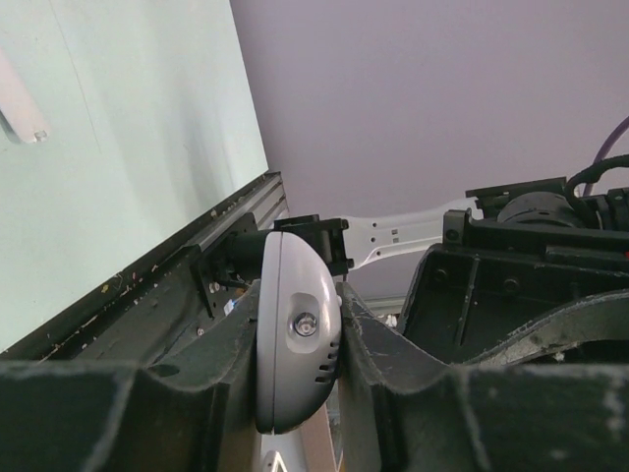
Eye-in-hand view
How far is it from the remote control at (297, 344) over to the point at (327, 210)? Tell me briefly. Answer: Close to 71.8 cm.
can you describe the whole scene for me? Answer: a black two-fingered gripper is holding a rounded white plastic object upright in front of the camera. on the left is a pale tabletop with part of another white object on it, and on the right there's a robot arm with black and white parts. a plain greyish-purple surface fills the upper right.
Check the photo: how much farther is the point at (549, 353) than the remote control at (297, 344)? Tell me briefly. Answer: It's 6.7 cm deeper.
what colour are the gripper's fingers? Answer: black
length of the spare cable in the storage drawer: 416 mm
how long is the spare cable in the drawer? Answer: 416 mm
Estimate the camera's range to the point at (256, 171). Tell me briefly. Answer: Close to 70.4 cm.
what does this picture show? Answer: it's a close-up from a gripper camera of a white plastic object pinched between two dark fingers, next to a light-coloured table.
